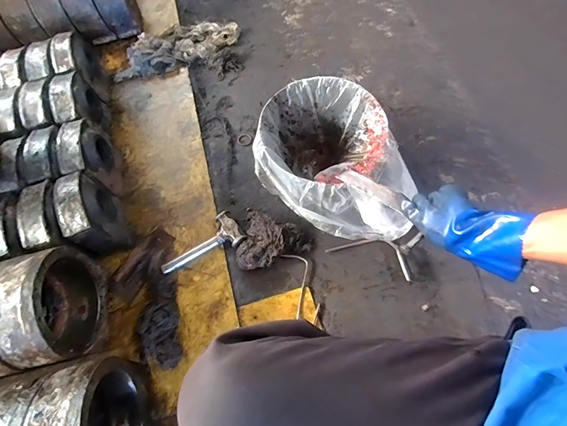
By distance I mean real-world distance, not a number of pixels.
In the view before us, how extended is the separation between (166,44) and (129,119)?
10.85 inches

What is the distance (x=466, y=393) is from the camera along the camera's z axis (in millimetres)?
327

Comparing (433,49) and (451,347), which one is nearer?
(451,347)

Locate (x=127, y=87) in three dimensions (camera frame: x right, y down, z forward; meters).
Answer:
(-0.500, -0.403, 1.092)

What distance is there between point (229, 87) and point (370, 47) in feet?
1.544

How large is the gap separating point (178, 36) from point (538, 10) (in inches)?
45.77

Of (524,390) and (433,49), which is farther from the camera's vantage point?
(433,49)

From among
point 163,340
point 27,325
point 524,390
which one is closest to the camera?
point 524,390

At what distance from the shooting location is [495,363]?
0.358 metres

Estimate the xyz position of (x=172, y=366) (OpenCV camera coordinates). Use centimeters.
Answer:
(-23.7, 32.8, 73.1)

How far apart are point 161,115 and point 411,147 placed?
0.739 meters

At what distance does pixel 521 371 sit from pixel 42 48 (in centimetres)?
122.1

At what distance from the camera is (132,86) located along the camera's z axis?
109.1 cm

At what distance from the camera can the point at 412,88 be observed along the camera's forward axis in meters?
1.021

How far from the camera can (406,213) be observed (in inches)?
23.72

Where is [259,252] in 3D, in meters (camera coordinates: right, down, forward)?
(-0.057, 0.093, 0.794)

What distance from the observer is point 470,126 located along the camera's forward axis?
3.125 ft

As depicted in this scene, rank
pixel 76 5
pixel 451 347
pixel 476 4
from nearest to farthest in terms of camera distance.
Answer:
1. pixel 451 347
2. pixel 76 5
3. pixel 476 4

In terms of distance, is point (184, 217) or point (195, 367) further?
point (184, 217)

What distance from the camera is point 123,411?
2.236ft

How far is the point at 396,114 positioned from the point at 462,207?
0.521 m

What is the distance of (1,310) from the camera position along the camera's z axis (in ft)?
1.939

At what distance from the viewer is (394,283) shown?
781mm
